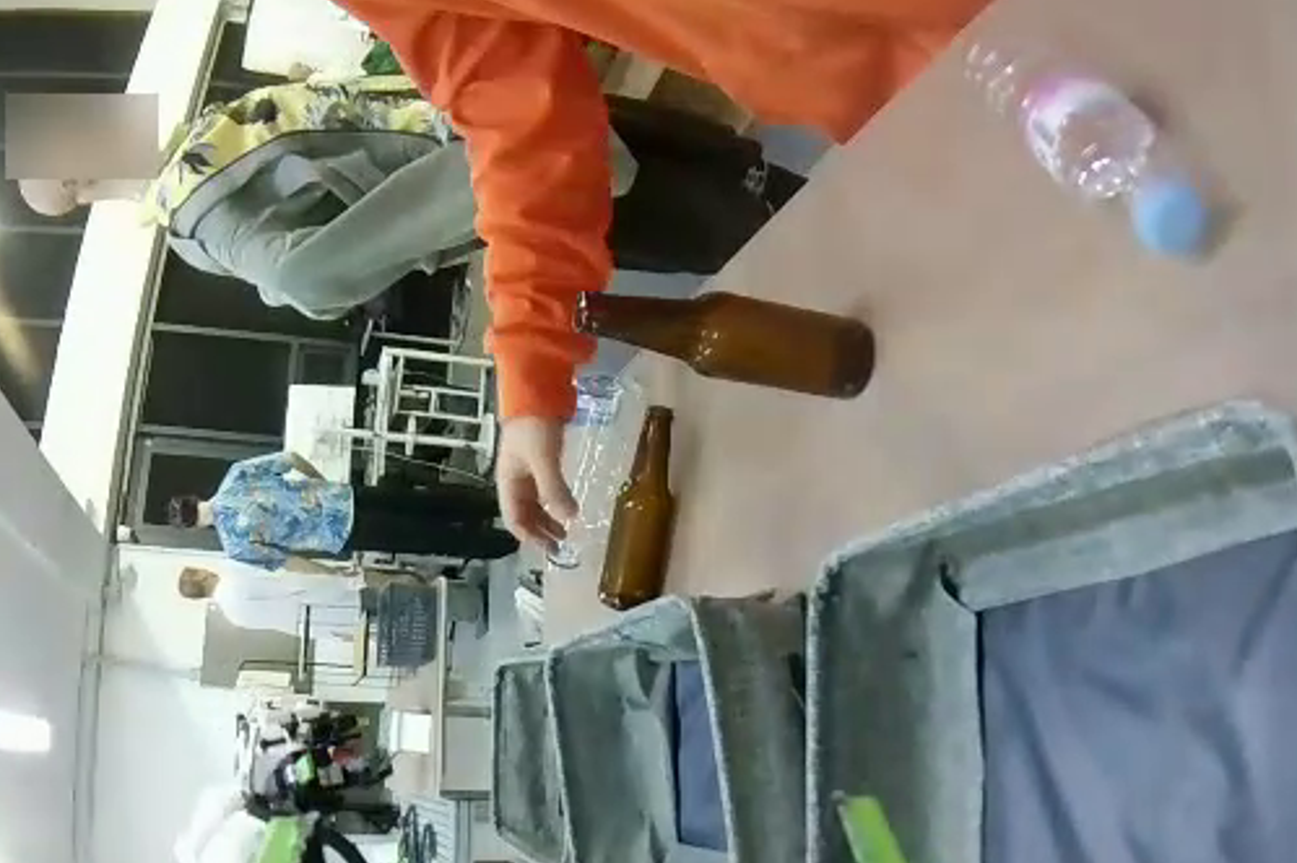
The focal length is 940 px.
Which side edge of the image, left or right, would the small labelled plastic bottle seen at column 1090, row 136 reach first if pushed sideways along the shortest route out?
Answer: Right
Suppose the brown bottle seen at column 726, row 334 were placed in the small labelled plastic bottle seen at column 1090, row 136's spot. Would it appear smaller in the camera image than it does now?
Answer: No
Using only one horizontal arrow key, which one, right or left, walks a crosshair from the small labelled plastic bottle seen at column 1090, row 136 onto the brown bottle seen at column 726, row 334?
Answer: Left
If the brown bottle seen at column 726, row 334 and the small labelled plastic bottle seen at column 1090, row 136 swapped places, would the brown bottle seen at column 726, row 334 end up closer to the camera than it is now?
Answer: Yes
